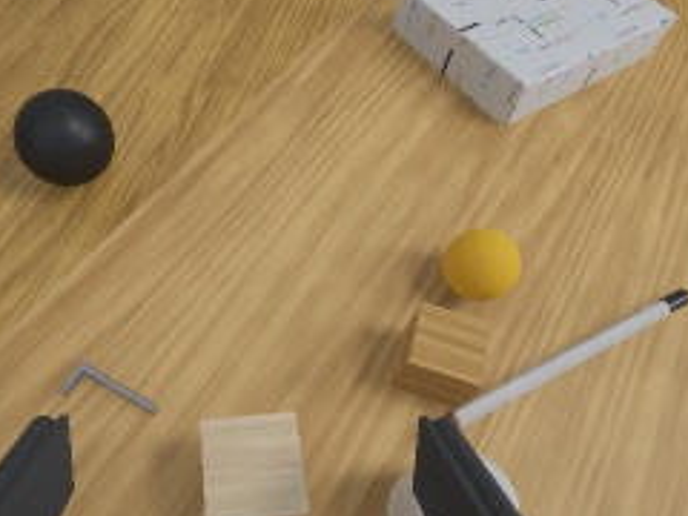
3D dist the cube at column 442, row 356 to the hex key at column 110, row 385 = 4.8 in
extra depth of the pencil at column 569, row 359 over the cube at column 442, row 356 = 1.2 in
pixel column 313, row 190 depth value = 10.2 in
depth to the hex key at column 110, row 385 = 7.4 in
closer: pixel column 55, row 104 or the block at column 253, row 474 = The block at column 253, row 474
